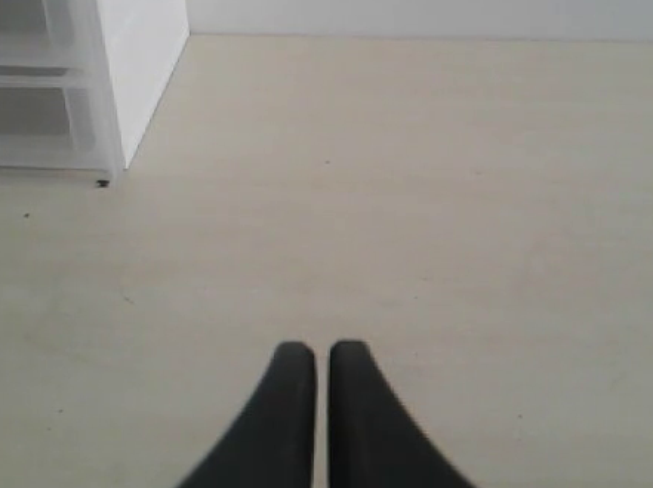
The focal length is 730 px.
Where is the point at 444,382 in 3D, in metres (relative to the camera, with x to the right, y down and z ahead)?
(0.055, 0.064, 0.345)

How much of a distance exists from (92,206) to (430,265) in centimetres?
21.0

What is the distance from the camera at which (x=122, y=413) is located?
1.087ft

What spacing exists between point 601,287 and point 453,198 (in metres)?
0.107

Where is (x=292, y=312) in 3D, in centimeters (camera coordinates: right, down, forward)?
(-1.8, 3.5, 38.0)

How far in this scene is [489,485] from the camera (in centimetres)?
30.4

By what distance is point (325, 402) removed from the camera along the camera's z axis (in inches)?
4.09

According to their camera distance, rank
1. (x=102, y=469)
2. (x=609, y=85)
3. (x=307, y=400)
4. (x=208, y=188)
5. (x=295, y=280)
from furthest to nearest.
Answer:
(x=609, y=85), (x=208, y=188), (x=295, y=280), (x=102, y=469), (x=307, y=400)

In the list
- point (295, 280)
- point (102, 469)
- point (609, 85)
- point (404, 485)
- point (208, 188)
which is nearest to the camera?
point (404, 485)

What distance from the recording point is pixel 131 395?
339 mm

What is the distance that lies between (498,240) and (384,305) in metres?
0.090

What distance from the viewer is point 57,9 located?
410 mm

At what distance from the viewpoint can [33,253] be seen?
1.365 ft

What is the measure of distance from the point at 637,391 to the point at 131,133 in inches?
13.42

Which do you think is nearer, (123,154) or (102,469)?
(102,469)

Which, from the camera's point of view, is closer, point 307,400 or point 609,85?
point 307,400

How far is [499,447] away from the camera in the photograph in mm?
318

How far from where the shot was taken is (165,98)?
1.850 feet

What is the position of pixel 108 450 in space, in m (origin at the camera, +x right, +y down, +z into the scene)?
(-0.092, 0.087, 0.316)

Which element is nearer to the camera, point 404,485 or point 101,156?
point 404,485

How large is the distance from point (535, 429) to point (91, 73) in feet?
1.031

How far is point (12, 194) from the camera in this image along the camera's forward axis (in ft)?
1.516

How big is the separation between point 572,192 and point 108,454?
31.5 cm
